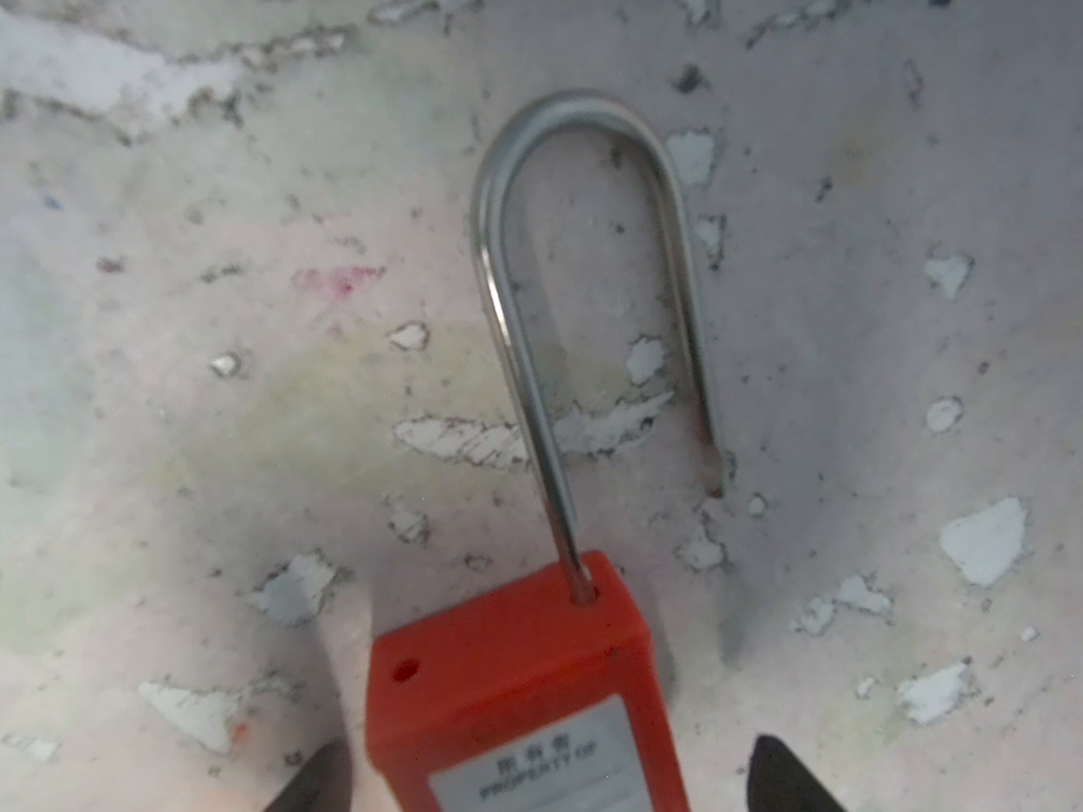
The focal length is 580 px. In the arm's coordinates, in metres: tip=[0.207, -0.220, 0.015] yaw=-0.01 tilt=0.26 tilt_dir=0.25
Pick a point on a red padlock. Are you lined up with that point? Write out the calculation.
Red padlock: pixel (517, 731)
Spot straight below the gripper: (539, 766)
Offset right in the picture ≈ -0.005 m
Offset up in the picture ≈ 0.018 m
Picture right, in the arm's axes = (cos(yaw), sin(yaw)) = (cos(-0.01), sin(-0.01)) = (1.000, -0.010)
Picture up, in the arm's axes = (-sin(yaw), cos(yaw)) = (0.010, 1.000)
Move = offset right · picture right + offset up · picture up = -0.005 · (1.000, -0.010) + 0.018 · (0.010, 1.000) = (-0.005, 0.018) m
Target = tip + move = (0.207, -0.220) + (-0.005, 0.018) = (0.202, -0.202) m
Distance to move = √((-0.005)² + 0.018²) = 0.019 m
Lined up (within 0.02 m)? 0.019 < 0.02, so yes
